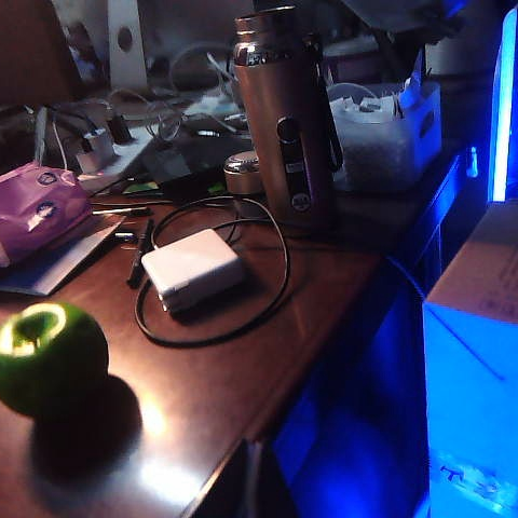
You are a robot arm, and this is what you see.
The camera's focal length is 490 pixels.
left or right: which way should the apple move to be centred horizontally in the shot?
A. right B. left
A
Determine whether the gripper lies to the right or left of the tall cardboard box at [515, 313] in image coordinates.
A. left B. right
A
